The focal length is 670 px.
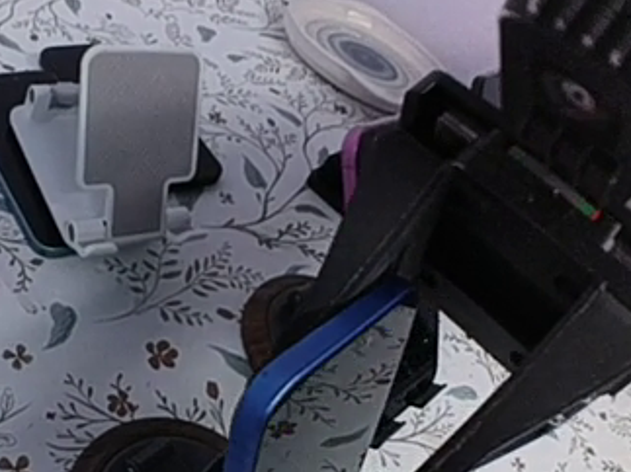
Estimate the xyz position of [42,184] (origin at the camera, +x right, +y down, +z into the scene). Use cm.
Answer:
(-14.0, -2.8, 32.3)

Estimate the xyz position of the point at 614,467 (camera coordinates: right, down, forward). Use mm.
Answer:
(212, 152, 413)

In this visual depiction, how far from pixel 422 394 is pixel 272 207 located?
15.4 centimetres

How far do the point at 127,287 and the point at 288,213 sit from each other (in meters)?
0.14

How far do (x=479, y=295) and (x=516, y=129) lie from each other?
0.06 metres

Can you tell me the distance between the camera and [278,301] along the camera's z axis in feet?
1.16

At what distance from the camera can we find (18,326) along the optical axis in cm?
27.4

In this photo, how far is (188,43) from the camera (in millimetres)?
530

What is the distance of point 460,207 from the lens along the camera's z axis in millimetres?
180

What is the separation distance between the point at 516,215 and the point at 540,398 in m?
0.05

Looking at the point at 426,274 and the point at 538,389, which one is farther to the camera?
the point at 426,274

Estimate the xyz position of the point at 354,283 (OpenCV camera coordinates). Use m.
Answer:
(0.010, 0.012, 0.164)

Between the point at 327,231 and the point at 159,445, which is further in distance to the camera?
the point at 327,231

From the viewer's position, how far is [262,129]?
0.48 m

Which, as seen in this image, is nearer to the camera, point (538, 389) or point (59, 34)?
point (538, 389)

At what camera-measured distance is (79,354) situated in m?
0.28

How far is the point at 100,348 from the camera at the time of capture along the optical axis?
0.948 ft

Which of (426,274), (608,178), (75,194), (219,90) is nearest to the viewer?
(608,178)

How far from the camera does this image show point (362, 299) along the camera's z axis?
0.17m

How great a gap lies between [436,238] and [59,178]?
0.21 metres

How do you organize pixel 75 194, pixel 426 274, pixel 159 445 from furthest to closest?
pixel 75 194, pixel 159 445, pixel 426 274

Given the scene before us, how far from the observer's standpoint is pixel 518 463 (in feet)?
1.21

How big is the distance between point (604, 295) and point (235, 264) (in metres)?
0.25
